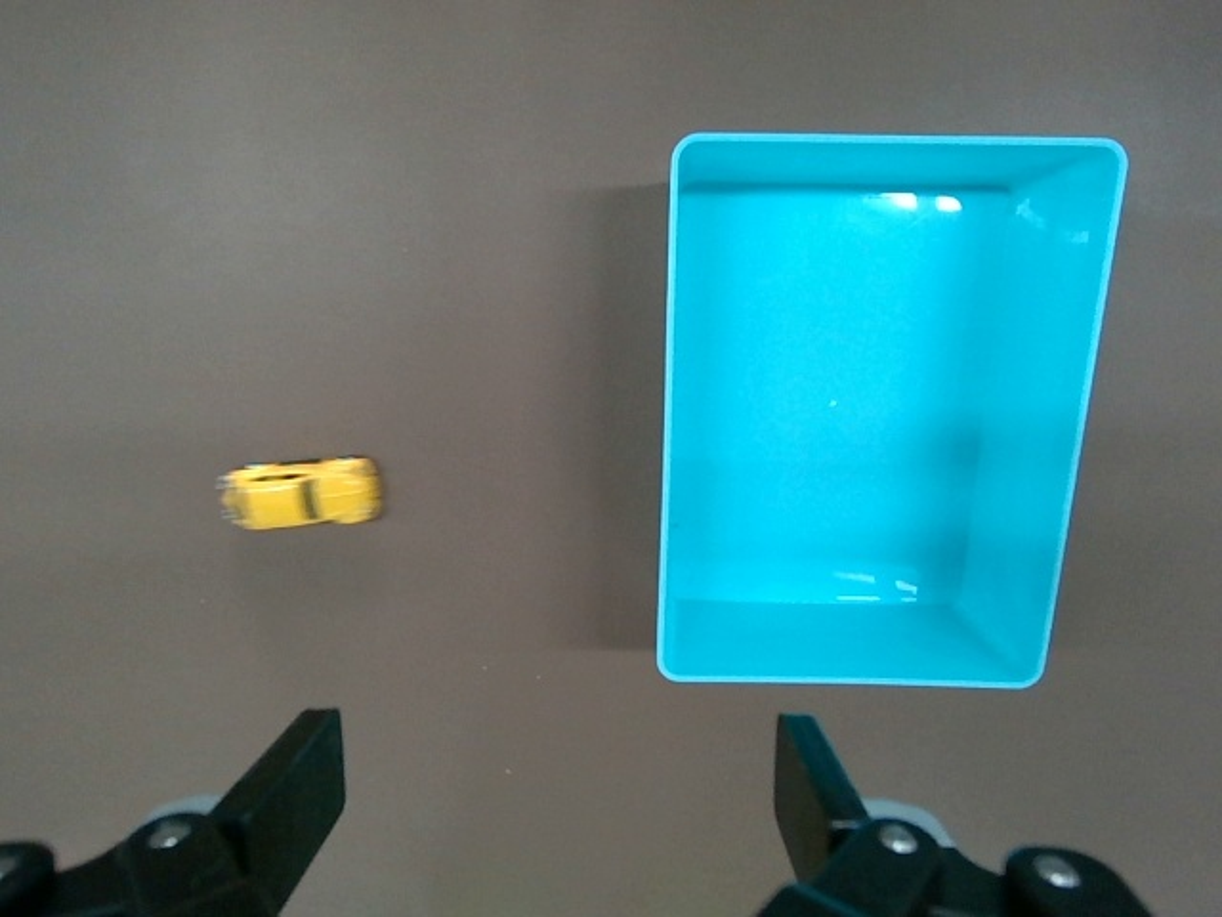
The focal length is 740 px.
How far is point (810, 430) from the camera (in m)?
0.525
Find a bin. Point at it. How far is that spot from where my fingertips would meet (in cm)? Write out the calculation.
Where the fingertips would meet: at (567, 730), depth ≈ 16.4 cm
Bin: at (1070, 402), depth ≈ 42.1 cm
Forward = object depth - fingertip depth = 42.1 - 16.4 = 25.7 cm
Right of the fingertips ≈ 27.2 cm
Down from the fingertips ≈ -9.4 cm
Distance = √(forward² + right² + down²) = √(25.7² + 27.2² + (-9.4)²) = 38.6 cm
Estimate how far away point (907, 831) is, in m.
0.104
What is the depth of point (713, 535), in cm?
54.4
